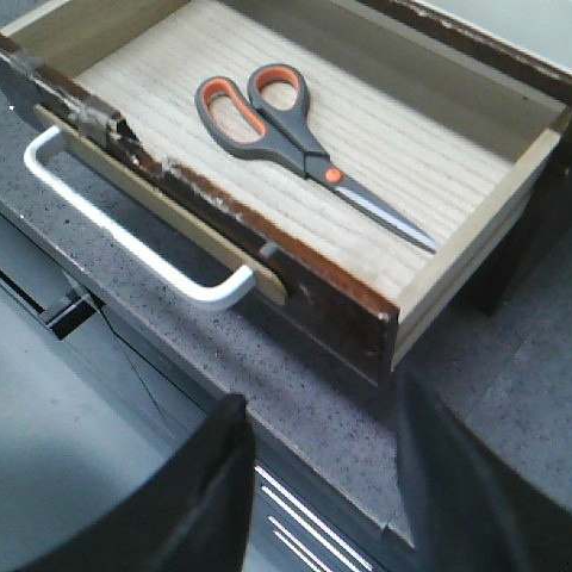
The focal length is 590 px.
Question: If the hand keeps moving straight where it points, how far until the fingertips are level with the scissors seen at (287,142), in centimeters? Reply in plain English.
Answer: Around 27.7 centimetres forward.

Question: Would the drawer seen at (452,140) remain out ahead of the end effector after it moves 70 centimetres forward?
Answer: Nope

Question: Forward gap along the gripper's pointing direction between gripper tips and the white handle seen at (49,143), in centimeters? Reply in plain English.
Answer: The white handle seen at (49,143): 24.9 centimetres.

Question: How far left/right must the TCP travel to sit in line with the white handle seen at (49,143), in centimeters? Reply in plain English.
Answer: 16.0 centimetres left.

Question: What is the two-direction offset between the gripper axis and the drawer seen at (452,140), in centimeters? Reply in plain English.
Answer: Just 8.2 centimetres right and 1.8 centimetres up.

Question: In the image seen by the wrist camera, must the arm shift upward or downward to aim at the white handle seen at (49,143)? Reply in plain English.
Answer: Go up to aim at the white handle seen at (49,143).

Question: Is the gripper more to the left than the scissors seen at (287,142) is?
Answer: Nope

